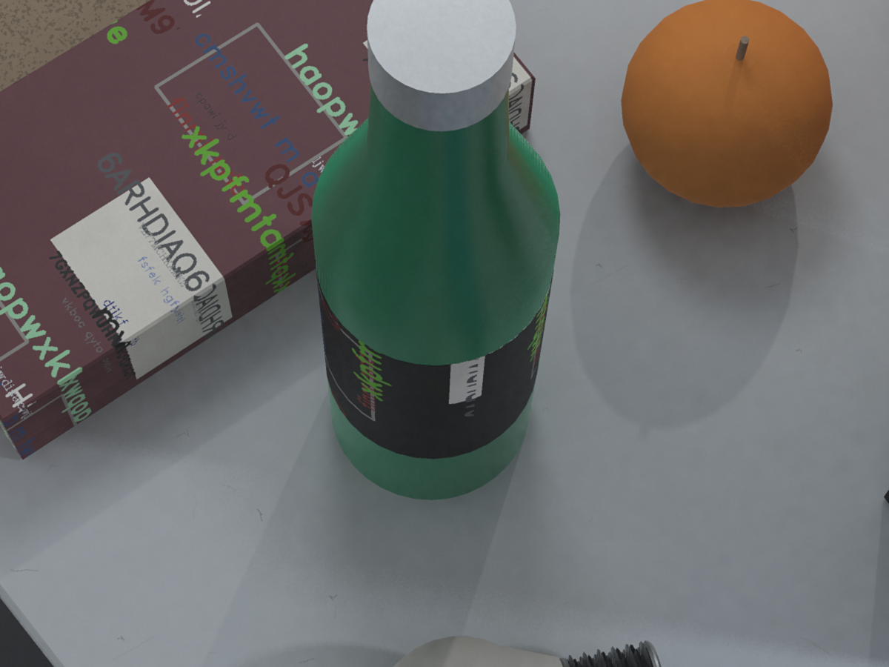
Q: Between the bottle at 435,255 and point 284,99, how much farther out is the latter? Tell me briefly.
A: Depth-wise, point 284,99 exceeds the bottle at 435,255 by 156 millimeters.
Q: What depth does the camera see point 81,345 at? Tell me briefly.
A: From where the picture was taken, point 81,345 is about 623 millimeters away.
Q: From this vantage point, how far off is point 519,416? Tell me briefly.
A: The z-distance from the camera to point 519,416 is 616 millimeters.
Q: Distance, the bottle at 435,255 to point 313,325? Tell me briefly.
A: A straight line from the bottle at 435,255 to point 313,325 would be 173 millimeters long.
